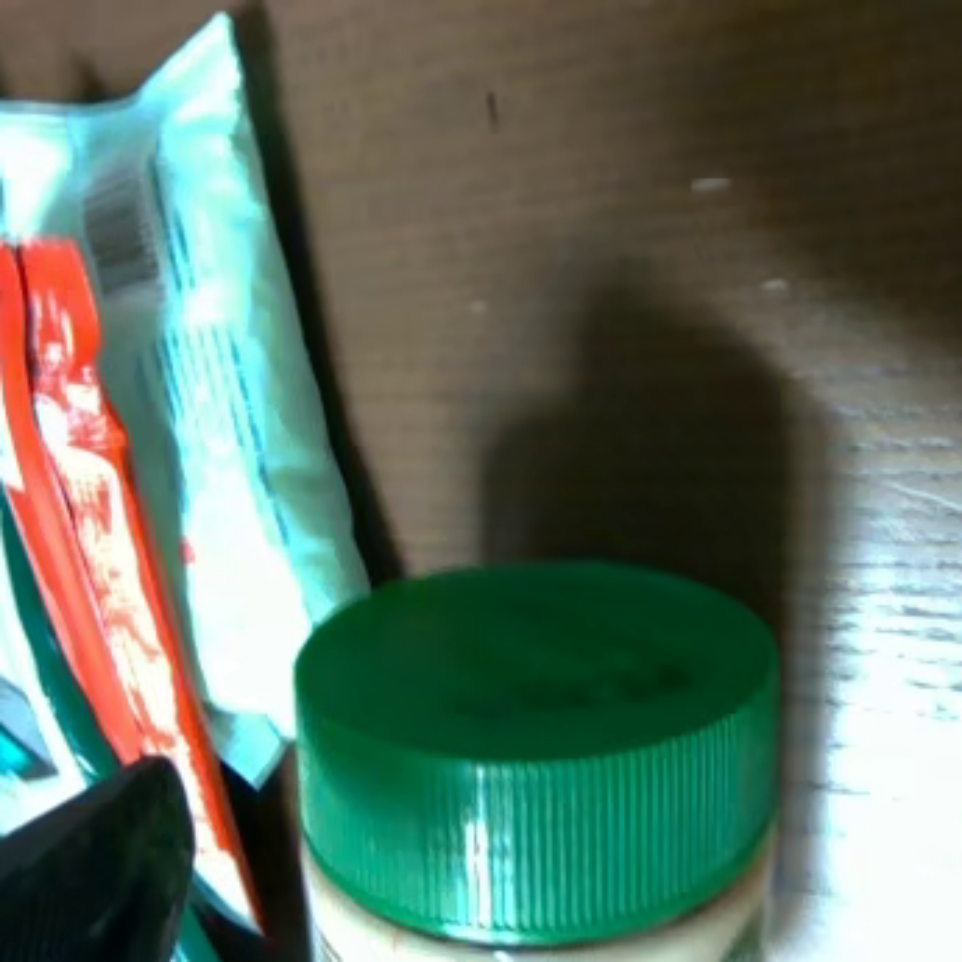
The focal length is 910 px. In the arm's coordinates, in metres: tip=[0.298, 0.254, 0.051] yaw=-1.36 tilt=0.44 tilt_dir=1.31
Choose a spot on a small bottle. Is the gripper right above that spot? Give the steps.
Small bottle: at (542, 706)
Going straight down, the gripper lands at: (594, 826)
Gap right in the picture ≈ -0.010 m
Gap up in the picture ≈ 0.008 m
Picture right, in the arm's axes = (cos(yaw), sin(yaw)) = (cos(-1.36), sin(-1.36)) = (0.209, -0.978)
Picture up, in the arm's axes = (-sin(yaw), cos(yaw)) = (0.978, 0.209)
Move = gap right × picture right + gap up × picture up = -0.010 × (0.209, -0.978) + 0.008 × (0.978, 0.209) = (0.006, 0.011) m
Goal = tip + move = (0.298, 0.254) + (0.006, 0.011) = (0.304, 0.265) m
Length of the move = √(0.006² + 0.011²) = 0.013 m
Lined up (within 0.02 m)? 0.013 < 0.02, so yes
